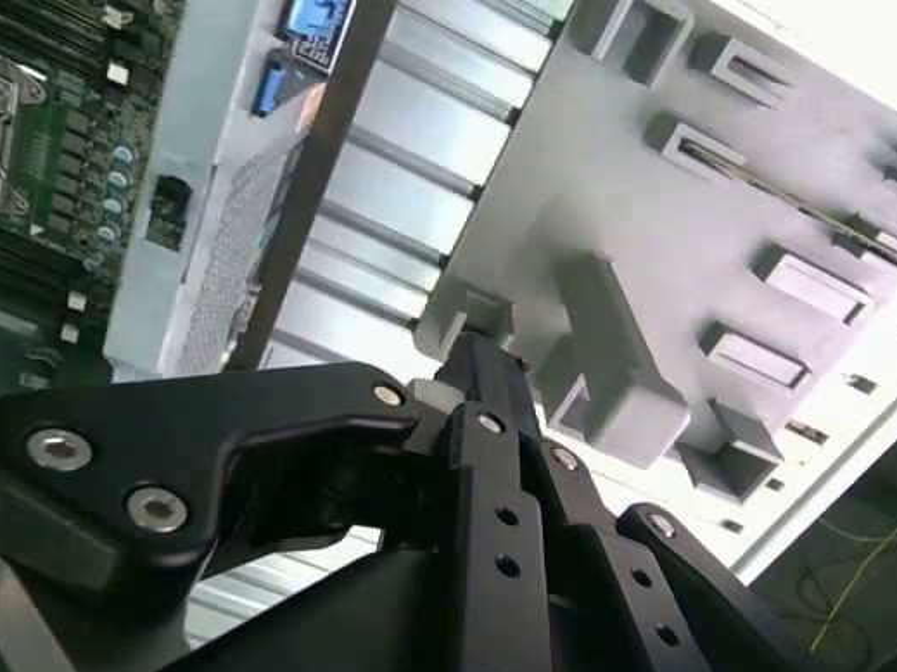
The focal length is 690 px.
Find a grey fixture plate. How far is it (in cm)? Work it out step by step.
Location: (579, 185)
Edge pixels: (506, 148), (862, 324)
Span in pixels = sqrt((862 - 506)^2 + (324 - 148)^2) = 397 px
Physical span: about 20.3 cm
Distance = focal length * physical span / span in pixels = 690 * 20.3 / 397 = 35.3 cm
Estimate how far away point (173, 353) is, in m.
0.214
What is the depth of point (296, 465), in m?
0.104
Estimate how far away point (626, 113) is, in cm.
31.3
